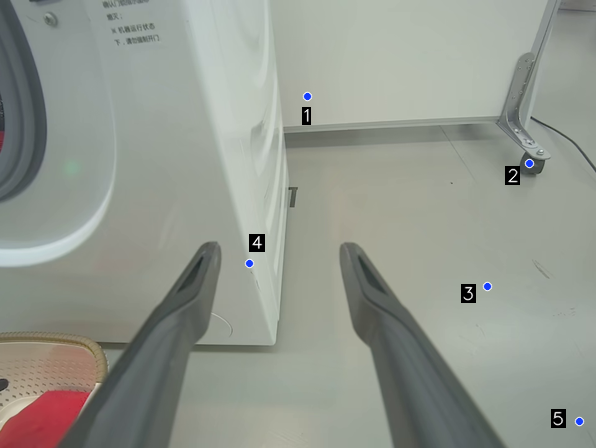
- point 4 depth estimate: 31.6 cm
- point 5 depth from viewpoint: 36.0 cm
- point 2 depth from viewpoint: 74.3 cm
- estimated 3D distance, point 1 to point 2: 54.0 cm
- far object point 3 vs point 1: point 1
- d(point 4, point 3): 42.7 cm
